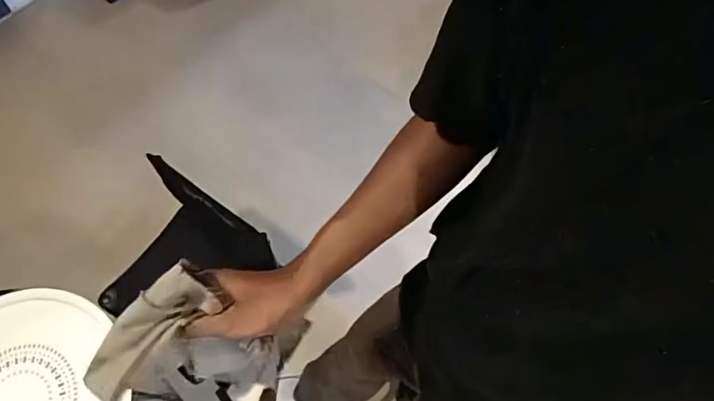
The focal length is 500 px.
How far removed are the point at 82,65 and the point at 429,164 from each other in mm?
1729

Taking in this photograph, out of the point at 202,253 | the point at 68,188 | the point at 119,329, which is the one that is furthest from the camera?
the point at 68,188

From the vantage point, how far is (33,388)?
92.0cm

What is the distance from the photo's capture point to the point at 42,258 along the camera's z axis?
191.1 centimetres

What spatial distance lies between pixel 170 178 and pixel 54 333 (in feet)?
1.269

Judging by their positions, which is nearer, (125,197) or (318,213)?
(318,213)

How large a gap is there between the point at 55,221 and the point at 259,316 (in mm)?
1855

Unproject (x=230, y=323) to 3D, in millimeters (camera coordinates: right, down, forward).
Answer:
(-113, 110, 434)

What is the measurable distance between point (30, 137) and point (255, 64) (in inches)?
34.80

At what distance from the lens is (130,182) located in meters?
2.020

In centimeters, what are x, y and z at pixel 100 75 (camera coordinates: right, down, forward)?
(-95.1, -46.3, 181.6)

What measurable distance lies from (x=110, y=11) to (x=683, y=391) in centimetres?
223.1

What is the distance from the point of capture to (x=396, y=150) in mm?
481

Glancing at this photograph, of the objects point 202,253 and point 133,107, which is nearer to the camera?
point 202,253

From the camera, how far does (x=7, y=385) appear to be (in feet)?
3.027

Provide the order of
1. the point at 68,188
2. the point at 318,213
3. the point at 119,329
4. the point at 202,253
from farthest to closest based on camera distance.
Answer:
the point at 68,188 > the point at 318,213 > the point at 202,253 > the point at 119,329

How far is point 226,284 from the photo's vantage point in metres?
0.436

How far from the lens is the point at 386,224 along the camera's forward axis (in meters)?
0.483

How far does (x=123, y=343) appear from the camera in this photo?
424 millimetres

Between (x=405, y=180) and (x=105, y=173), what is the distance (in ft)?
5.986

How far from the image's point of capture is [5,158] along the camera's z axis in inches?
69.36

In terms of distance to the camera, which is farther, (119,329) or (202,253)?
(202,253)

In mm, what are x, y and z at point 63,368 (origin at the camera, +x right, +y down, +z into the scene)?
(-571, 326, 933)
